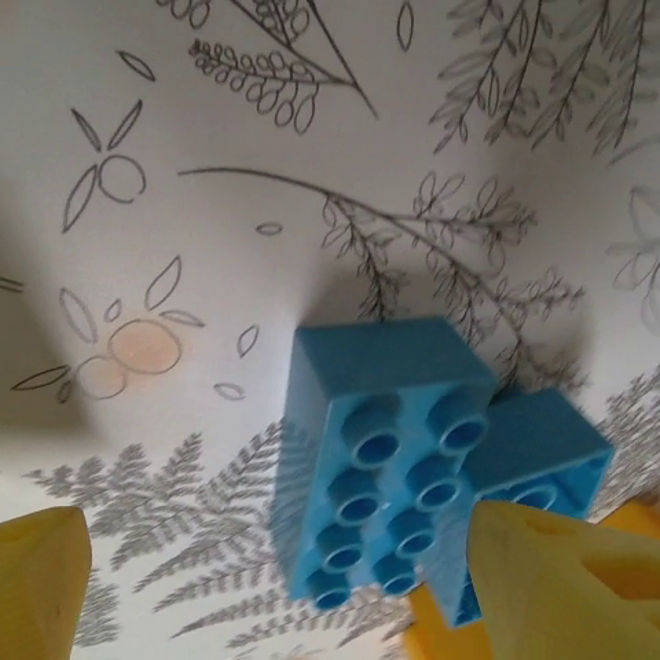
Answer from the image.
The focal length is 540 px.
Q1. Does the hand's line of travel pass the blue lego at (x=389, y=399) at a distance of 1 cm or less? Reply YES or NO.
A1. NO.

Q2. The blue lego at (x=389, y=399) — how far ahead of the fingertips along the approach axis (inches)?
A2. 0.2 in.

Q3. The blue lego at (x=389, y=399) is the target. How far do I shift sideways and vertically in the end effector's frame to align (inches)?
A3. 0.7 in right; 0.9 in up.

